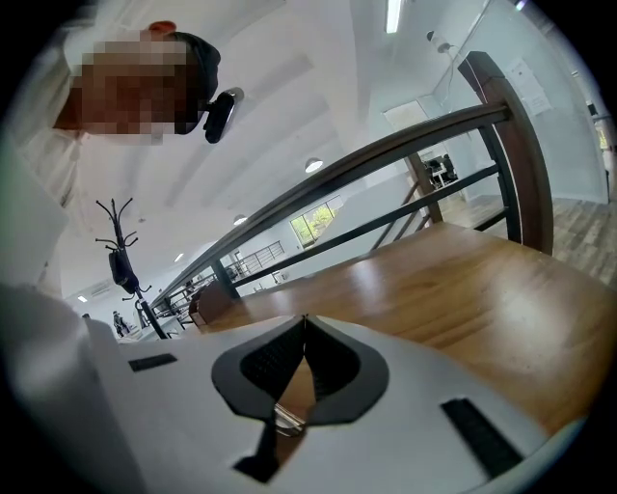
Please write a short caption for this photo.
Gripper's view of a bright indoor space
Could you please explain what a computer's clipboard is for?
It temporarily holds copied or cut content so that it can be pasted elsewhere.
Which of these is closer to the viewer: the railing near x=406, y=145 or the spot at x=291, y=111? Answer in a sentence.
Pretty sure it's the railing near x=406, y=145.
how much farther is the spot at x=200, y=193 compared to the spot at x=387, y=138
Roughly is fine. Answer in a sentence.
The gap is 379 cm.
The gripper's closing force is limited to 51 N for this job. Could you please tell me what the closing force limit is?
The closing force is limited to 51 N.
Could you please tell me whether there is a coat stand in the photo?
Yes, a dark coat stand is on the left.
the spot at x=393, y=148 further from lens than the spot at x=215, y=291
no
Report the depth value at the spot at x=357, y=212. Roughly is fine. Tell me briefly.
Looks like 191 cm.
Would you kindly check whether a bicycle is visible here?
No, there isn't one.
